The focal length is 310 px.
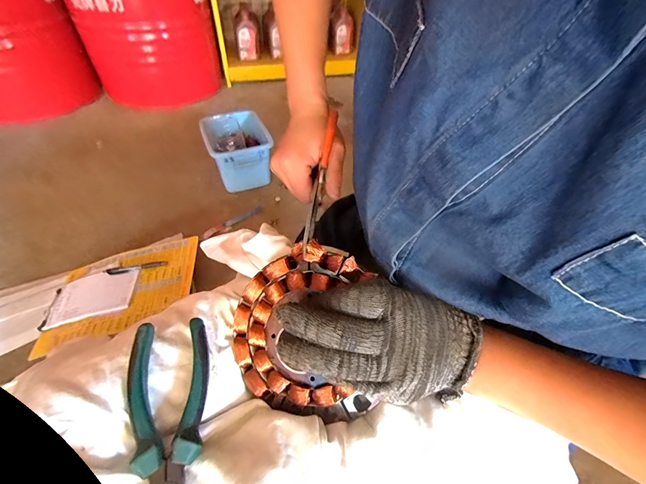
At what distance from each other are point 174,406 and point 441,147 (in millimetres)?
263

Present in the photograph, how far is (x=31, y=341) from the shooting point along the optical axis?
25.98 inches

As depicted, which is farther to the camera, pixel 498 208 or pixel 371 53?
pixel 371 53

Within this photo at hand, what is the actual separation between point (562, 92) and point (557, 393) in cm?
19.1

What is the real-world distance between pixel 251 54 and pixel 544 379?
181.5cm

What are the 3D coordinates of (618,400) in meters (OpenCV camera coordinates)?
(0.182, 0.098, 0.193)

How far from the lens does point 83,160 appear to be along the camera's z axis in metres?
1.102

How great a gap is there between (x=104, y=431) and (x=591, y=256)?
0.313 meters

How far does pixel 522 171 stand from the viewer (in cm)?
16.1

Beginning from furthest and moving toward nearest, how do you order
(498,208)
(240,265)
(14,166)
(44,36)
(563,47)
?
(44,36)
(14,166)
(240,265)
(498,208)
(563,47)

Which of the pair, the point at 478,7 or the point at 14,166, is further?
the point at 14,166

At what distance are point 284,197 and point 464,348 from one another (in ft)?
2.810

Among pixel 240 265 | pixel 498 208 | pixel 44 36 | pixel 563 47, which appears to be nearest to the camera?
pixel 563 47

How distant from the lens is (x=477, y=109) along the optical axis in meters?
0.155

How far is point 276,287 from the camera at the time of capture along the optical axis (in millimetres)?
265

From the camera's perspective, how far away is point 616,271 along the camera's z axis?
0.138 meters

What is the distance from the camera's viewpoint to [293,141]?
1.120ft

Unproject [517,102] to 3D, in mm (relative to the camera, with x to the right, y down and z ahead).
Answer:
(90, -65, 145)

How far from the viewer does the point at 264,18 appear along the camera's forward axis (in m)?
1.664

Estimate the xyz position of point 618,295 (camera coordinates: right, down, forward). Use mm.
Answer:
(135, 24, 143)

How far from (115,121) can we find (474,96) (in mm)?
1482

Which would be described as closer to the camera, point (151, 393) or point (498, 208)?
point (498, 208)

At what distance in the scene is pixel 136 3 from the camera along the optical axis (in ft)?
3.896
